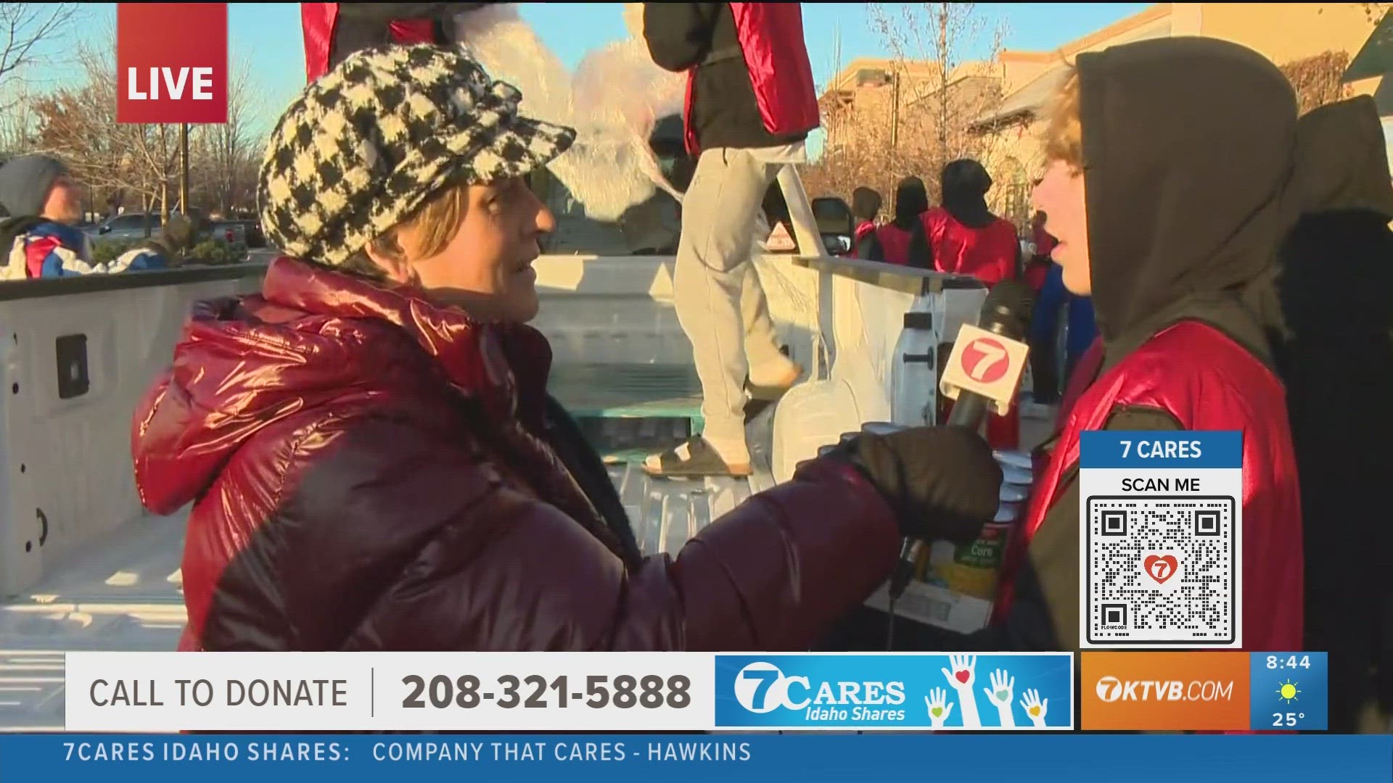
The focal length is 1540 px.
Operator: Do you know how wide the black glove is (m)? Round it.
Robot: Probably around 0.1 metres.
